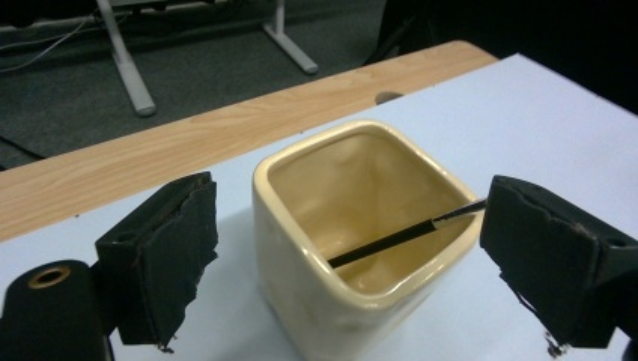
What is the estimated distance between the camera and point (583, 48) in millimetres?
816

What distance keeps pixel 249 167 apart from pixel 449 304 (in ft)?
0.636

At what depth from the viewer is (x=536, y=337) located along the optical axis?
219 millimetres

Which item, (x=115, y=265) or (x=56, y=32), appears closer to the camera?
(x=115, y=265)

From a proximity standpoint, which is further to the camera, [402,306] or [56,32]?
[56,32]

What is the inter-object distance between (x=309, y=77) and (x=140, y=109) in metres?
0.729

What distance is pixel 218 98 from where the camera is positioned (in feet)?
4.488

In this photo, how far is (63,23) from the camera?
1.640 meters

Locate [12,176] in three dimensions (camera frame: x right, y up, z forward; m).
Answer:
(-0.268, 0.004, 0.284)

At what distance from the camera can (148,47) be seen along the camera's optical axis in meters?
1.564

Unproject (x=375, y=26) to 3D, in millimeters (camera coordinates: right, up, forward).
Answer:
(337, 923, 1944)

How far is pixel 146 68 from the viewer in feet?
4.763

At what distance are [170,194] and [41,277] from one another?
1.16 inches

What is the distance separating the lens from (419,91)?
0.402m

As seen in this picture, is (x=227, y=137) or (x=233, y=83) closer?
(x=227, y=137)

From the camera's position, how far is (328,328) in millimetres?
132

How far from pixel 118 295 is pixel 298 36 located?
1.893m

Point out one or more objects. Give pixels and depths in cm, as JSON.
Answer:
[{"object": "wood-grain tabletop", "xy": [151, 158], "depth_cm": 31.4}, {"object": "cup", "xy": [354, 226], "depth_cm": 22.8}]
